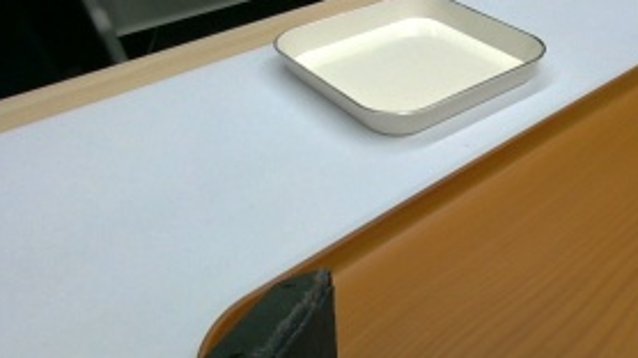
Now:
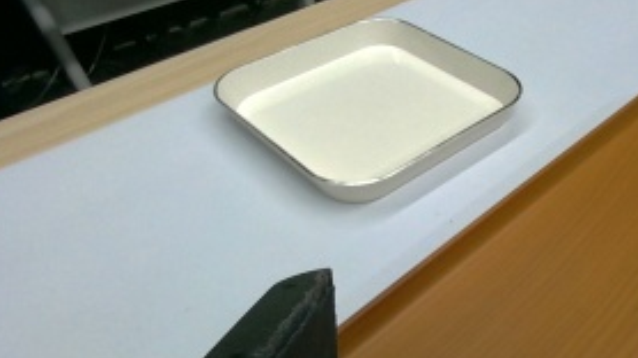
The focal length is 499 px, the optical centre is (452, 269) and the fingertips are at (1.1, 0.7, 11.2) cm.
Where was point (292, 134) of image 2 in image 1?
[341, 80]
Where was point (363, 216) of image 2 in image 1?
[402, 146]
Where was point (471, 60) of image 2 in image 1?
[500, 28]
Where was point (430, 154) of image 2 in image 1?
[462, 96]
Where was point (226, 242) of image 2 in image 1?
[283, 160]
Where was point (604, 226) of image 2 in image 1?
[614, 158]
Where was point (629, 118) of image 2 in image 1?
out of view
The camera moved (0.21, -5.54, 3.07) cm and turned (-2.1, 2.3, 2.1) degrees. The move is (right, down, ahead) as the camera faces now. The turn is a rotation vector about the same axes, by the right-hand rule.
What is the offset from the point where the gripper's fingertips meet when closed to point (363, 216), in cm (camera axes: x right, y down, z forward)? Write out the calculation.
Match in image 1: (402, 146)
Lens distortion: small
Corrected for the turn = (402, 146) rotated by (2.1, -2.3, -2.1) degrees = (376, 128)
Disparity in y = 128 - 216 = -88 px
Pixels from centre = 128 - 269 = -141 px
Depth = (focal length * move down - pixels from centre * move ahead) / disparity = (499 * (-5.54) - (-141) * 3.07) / (-88) = (-2764.46 - (-432.87)) / (-88) = -2331.59 / (-88) = 26.5 cm
Right of the camera = (x - centre x) * depth / focal length = (363 - 452) * 26.5 / 499 = -4.7 cm
Down from the camera = (y - centre y) * depth / focal length = (216 - 269) * 26.5 / 499 = -2.8 cm
Offset = (right, down, depth) - fingertips = (-4.7, -2.8, 26.5) - (1.1, 0.7, 11.2) = (-5.8, -3.5, 15.3) cm
Is that point where the fingertips would close? no
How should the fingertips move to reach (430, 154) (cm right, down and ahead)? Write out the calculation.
Match in image 1: (462, 96)
Lens distortion: small
Corrected for the turn = (462, 96) rotated by (2.1, -2.3, -2.1) degrees = (435, 75)
Disparity in y = 75 - 154 = -79 px
Pixels from centre = 75 - 269 = -194 px
Depth = (focal length * move down - pixels from centre * move ahead) / disparity = (499 * (-5.54) - (-194) * 3.07) / (-79) = (-2764.46 - (-595.58)) / (-79) = -2168.88 / (-79) = 27.5 cm
Right of the camera = (x - centre x) * depth / focal length = (430 - 452) * 27.5 / 499 = -1.2 cm
Down from the camera = (y - centre y) * depth / focal length = (154 - 269) * 27.5 / 499 = -6.3 cm
Offset = (right, down, depth) - fingertips = (-1.2, -6.3, 27.5) - (1.1, 0.7, 11.2) = (-2.3, -7.0, 16.3) cm
Is that point where the fingertips would close? no
